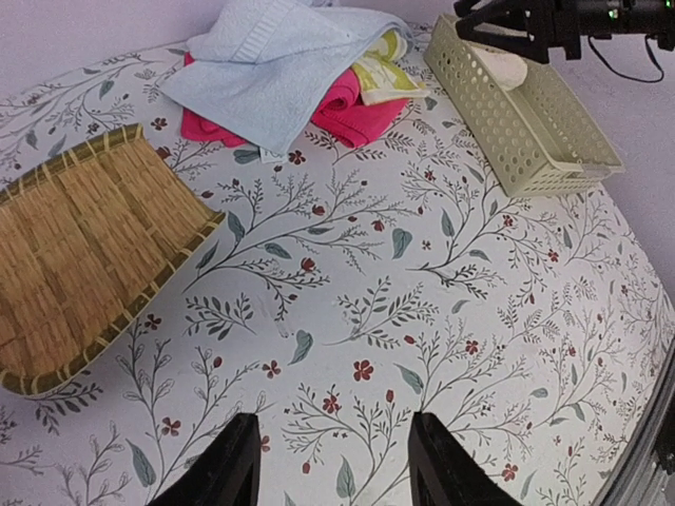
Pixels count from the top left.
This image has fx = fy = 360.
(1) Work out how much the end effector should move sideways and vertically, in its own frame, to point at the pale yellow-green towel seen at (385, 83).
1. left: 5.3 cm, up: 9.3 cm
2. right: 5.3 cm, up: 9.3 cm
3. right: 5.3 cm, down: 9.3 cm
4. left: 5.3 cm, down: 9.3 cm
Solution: 2. right: 5.3 cm, up: 9.3 cm
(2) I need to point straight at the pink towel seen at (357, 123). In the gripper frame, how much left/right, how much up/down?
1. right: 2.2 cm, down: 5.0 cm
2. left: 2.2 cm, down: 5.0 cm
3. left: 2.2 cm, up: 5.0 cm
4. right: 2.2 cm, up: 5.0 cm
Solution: 4. right: 2.2 cm, up: 5.0 cm
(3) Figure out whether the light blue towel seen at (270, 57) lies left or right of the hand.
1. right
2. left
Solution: 2. left
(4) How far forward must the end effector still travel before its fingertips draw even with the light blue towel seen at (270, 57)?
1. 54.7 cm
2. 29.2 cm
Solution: 2. 29.2 cm
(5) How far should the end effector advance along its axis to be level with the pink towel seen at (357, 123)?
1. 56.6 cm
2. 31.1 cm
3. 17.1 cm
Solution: 2. 31.1 cm
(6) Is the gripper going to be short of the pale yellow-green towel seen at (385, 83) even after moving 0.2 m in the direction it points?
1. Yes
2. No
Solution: 1. Yes
